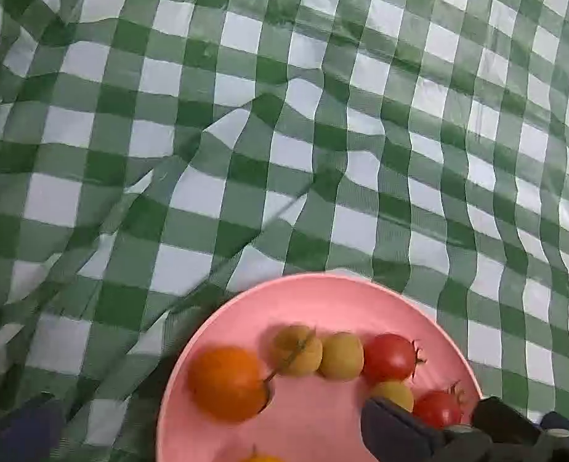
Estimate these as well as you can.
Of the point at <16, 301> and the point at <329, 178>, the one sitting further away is the point at <329, 178>.
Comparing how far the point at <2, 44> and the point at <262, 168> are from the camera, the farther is the point at <262, 168>.
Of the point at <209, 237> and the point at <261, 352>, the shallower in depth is the point at <261, 352>.
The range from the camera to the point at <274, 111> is 34.6 cm.
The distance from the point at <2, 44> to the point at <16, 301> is 17.0 cm.
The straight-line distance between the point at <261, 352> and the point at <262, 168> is 13.6 cm.
